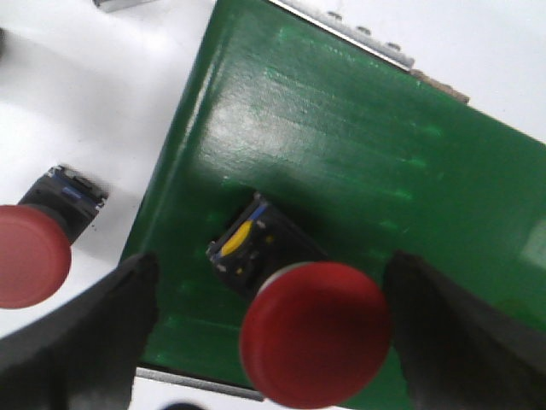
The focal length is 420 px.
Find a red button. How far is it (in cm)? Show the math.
Pixel: (316, 332)
Edges: (241, 335), (390, 335)
Size in the image = 390 - 241 = 149 px
Real size ≈ 4.1 cm
Distance = focal length * real size / size in the image = 420 * 4.1 / 149 = 11.6 cm
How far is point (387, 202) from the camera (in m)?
0.182
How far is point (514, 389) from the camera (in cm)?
6.6
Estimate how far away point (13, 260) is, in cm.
14.7
